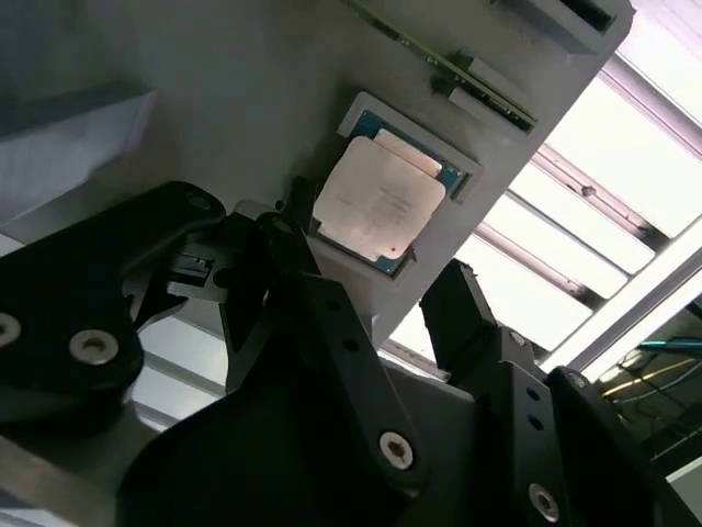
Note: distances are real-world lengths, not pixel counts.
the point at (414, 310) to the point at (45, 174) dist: 16.2 centimeters
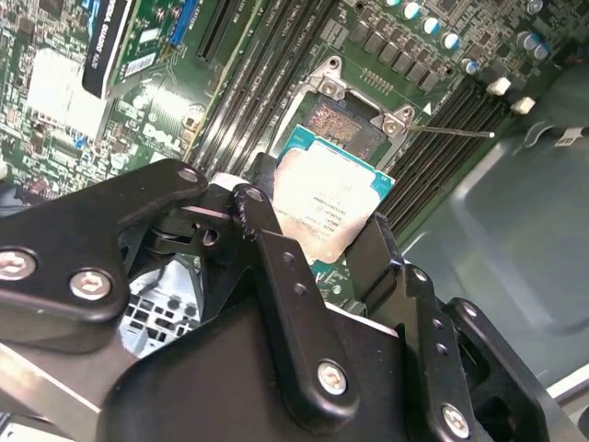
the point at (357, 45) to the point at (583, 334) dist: 18.1 centimeters
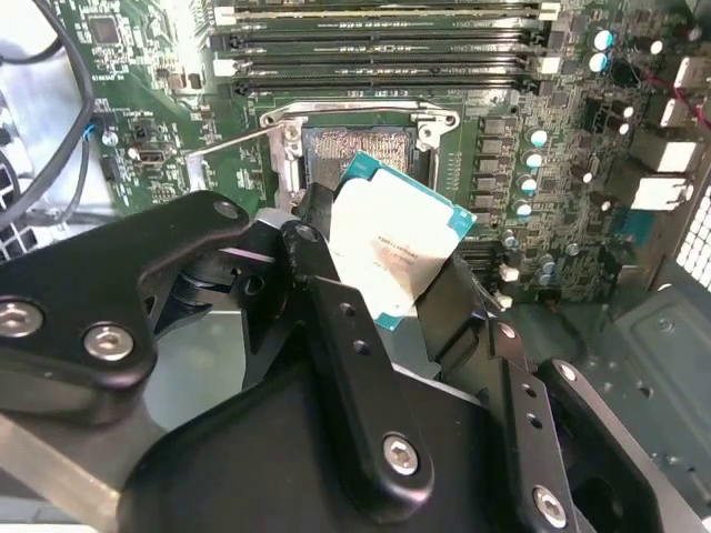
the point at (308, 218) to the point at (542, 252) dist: 19.2 centimeters
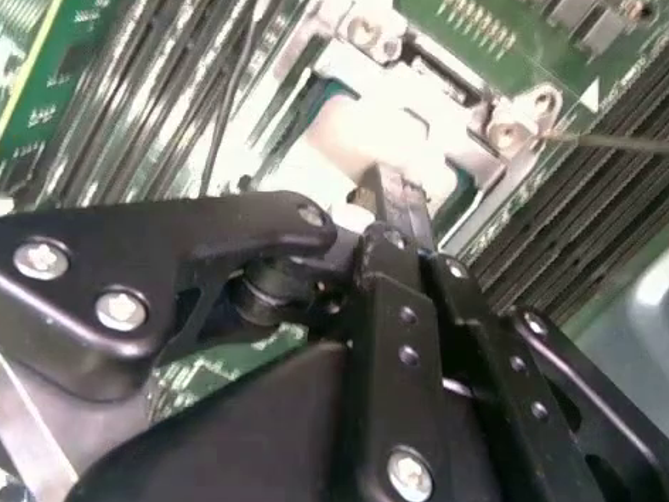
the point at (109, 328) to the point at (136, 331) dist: 0.3 centimeters
